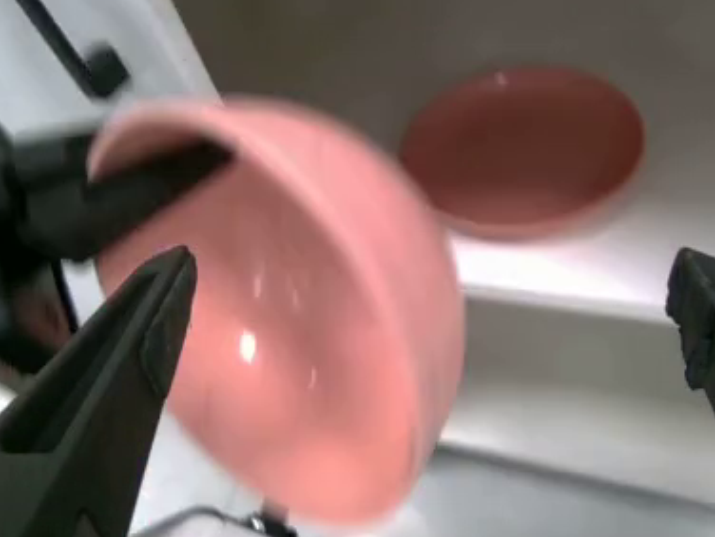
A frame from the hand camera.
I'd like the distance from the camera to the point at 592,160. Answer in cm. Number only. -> 39.7
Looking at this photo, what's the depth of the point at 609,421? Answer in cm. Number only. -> 58.5
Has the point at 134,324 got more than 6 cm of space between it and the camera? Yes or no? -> yes
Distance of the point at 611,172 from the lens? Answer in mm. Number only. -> 387
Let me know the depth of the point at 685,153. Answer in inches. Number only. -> 15.7
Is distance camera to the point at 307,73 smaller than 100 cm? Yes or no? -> yes
